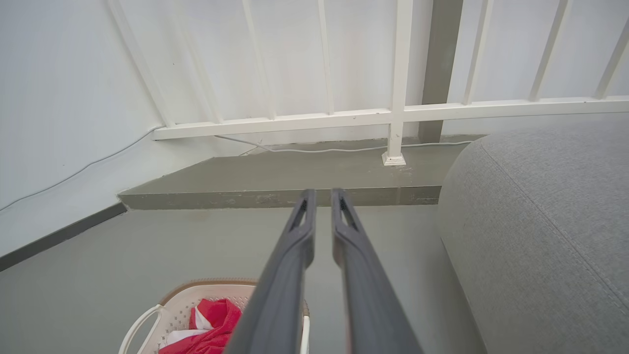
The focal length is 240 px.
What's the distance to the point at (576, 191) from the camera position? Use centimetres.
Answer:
25 centimeters
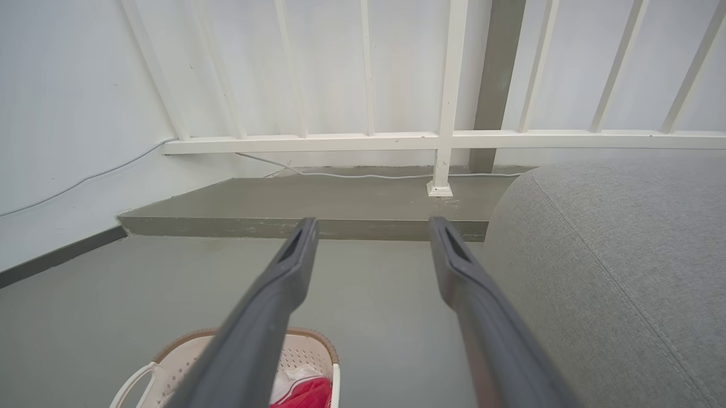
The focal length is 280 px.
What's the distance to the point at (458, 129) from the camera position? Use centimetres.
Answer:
97 centimeters
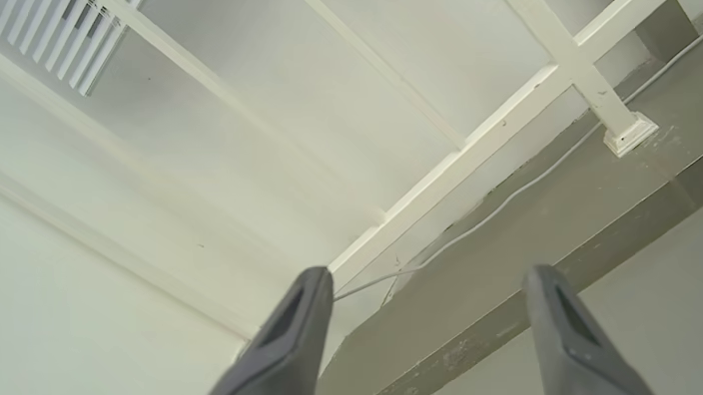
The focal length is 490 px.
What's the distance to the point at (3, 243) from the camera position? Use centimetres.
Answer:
89 centimeters
